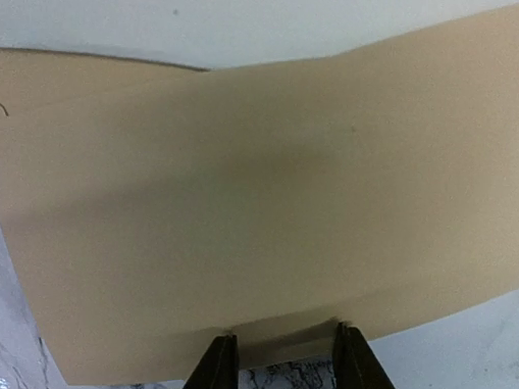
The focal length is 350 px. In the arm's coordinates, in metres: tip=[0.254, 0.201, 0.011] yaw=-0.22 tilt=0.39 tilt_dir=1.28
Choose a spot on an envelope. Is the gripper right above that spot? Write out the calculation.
Envelope: pixel (381, 186)
Where the gripper would land: (276, 348)
Gap right in the image ≈ 0.028 m
Gap up in the image ≈ 0.048 m
Image right, in the arm's axes = (cos(yaw), sin(yaw)) = (cos(-0.22), sin(-0.22)) = (0.976, -0.218)
Image up, in the arm's axes = (-sin(yaw), cos(yaw)) = (0.218, 0.976)
Move = gap right · image right + gap up · image up = 0.028 · (0.976, -0.218) + 0.048 · (0.218, 0.976) = (0.038, 0.041) m
Target = tip + move = (0.254, 0.201) + (0.038, 0.041) = (0.292, 0.242) m
Length of the move = √(0.038² + 0.041²) = 0.056 m
Lined up (within 0.02 m)? 0.056 ≥ 0.02, so no
